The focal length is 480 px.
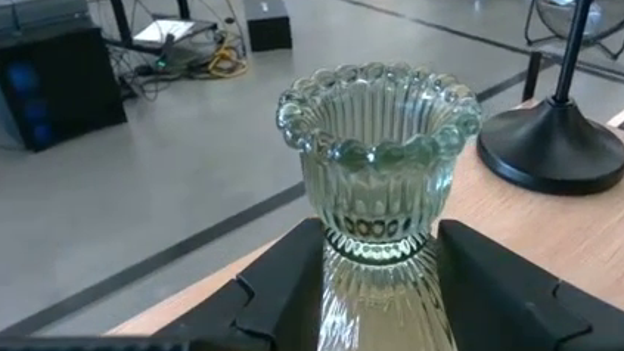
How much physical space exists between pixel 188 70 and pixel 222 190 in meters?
1.168

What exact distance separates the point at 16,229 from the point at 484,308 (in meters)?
1.980

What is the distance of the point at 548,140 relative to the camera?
21.2 centimetres

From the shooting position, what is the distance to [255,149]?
80.96 inches

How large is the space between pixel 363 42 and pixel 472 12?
3.065 ft

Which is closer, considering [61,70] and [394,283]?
[394,283]

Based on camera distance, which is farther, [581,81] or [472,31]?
[472,31]

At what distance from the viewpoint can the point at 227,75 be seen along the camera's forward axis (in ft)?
8.763

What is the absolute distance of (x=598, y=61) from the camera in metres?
2.447

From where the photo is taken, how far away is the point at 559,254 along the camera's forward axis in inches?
6.93

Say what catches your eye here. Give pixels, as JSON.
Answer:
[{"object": "pale green glass holder", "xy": [378, 205]}]

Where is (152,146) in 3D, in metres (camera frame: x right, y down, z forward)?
(-0.693, -0.128, 2.132)

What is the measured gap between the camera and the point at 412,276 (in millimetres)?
109

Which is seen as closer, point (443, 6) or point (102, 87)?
point (102, 87)

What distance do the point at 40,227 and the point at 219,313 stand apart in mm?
1919

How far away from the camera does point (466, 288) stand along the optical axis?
8.7cm

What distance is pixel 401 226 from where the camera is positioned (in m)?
0.100

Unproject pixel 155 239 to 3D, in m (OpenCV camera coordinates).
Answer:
(-0.523, 0.214, 1.650)
